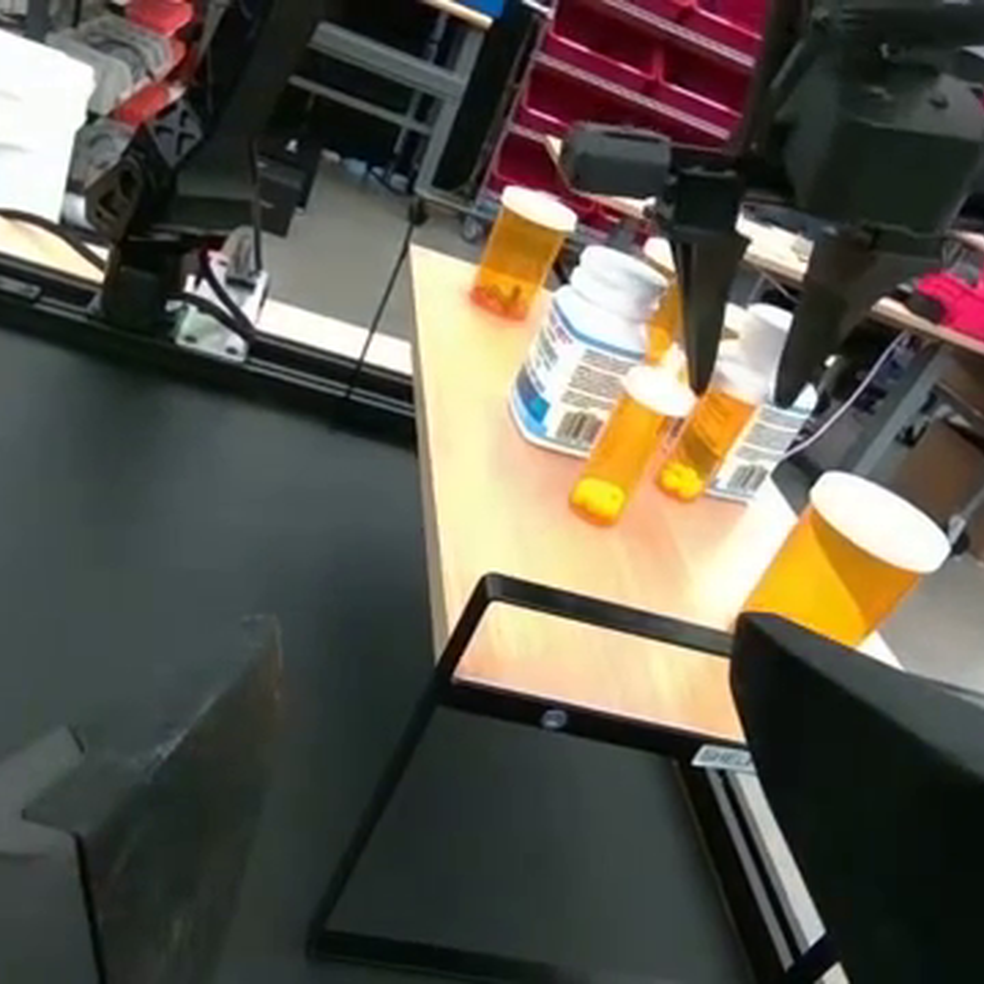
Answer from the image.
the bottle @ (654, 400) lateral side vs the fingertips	right
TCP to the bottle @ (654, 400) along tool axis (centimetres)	23
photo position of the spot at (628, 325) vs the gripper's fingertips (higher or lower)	higher
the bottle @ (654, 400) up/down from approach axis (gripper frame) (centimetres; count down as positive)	3
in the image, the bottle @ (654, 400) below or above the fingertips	above
